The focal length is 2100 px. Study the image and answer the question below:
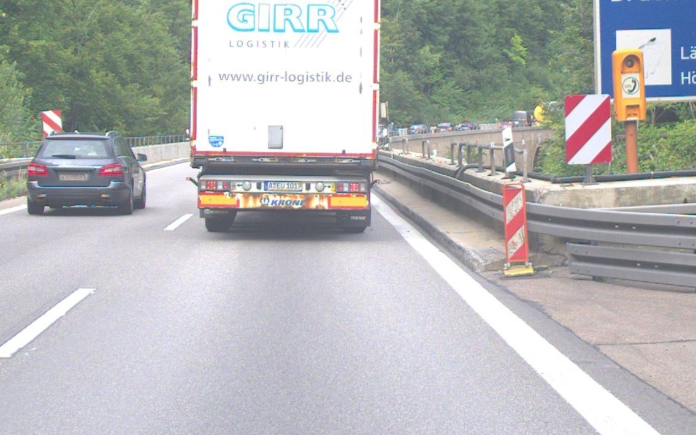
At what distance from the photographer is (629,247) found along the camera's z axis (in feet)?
67.1

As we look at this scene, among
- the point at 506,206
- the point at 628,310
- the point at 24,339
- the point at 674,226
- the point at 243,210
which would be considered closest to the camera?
the point at 24,339

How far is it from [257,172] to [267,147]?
40 cm

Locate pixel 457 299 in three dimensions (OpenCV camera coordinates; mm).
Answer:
(978, 735, 18914)

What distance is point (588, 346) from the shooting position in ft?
49.0

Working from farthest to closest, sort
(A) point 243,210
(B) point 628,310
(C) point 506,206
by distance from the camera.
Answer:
(A) point 243,210 → (C) point 506,206 → (B) point 628,310

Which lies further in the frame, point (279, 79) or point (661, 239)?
point (279, 79)

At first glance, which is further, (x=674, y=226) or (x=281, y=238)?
(x=281, y=238)

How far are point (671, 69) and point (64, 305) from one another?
1493 cm

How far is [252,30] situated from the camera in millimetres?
27516

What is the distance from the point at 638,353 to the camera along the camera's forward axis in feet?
47.5

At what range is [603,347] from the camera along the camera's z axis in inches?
587

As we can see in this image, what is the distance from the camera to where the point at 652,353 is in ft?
47.4

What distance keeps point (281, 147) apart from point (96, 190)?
334 inches

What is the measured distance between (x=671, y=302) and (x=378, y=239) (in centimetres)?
1053

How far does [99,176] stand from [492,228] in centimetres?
966

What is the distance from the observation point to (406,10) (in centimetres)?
2757

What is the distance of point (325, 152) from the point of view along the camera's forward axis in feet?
90.4

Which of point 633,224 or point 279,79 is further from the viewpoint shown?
point 279,79

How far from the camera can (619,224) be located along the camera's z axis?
2074 cm

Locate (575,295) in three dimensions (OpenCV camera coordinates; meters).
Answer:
(2.12, 0.71, 19.59)

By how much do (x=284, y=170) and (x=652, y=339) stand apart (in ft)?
53.1

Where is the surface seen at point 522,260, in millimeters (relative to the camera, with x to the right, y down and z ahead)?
(1894, 457, 22787)
